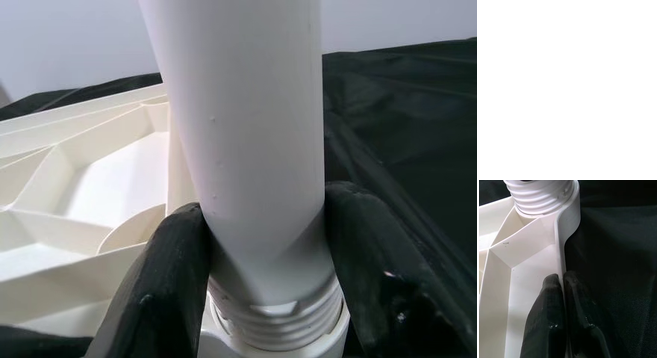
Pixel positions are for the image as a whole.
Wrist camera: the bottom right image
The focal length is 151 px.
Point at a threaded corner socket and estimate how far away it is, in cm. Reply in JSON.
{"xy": [541, 194], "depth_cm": 11.6}
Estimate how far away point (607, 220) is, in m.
0.135
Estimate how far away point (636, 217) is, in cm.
13.0
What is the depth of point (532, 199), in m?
0.121
